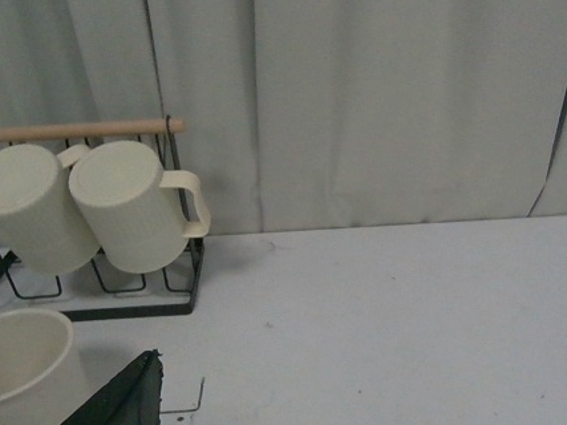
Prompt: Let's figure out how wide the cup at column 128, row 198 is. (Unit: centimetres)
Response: 9.4 centimetres

